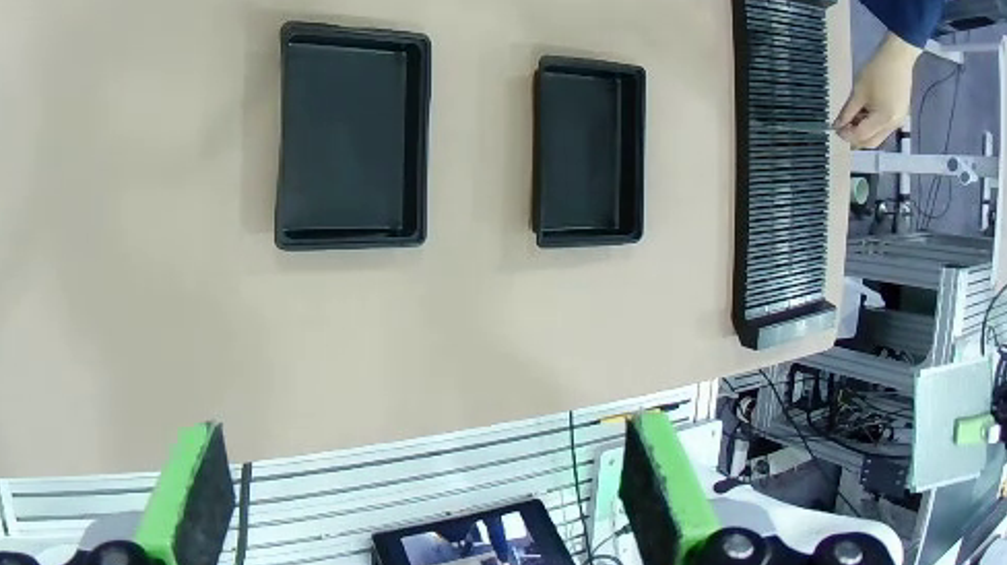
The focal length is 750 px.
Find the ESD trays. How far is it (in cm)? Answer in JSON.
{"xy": [355, 135], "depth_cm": 66.1}
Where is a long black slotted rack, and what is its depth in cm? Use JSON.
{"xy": [789, 178], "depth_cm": 89.2}
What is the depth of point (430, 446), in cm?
87.7
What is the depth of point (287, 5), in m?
0.62
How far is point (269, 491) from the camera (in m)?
0.80
